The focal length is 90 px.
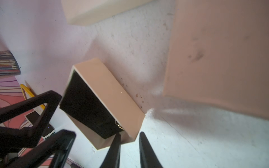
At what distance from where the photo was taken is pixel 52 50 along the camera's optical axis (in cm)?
17.7

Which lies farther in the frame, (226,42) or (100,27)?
(100,27)

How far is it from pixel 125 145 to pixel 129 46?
0.15 meters

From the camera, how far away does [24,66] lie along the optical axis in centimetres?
30.5

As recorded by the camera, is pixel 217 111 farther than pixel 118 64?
No

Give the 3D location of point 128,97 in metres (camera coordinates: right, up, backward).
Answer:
(-0.003, -0.015, -0.114)

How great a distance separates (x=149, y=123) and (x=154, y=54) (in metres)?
0.08

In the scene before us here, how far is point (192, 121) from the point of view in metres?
0.09

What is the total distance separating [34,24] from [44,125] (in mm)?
184

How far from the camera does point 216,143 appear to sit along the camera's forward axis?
0.283 ft

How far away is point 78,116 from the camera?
0.13 meters

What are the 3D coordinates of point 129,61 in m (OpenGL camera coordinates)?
(-0.002, 0.022, -0.102)

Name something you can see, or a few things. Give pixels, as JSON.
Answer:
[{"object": "ring", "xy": [118, 126]}]

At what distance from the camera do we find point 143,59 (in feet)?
0.30

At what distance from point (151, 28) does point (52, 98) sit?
5.15 inches

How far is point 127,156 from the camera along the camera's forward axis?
0.555 ft

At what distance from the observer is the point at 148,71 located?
95 mm

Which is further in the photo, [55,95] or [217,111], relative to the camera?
[55,95]
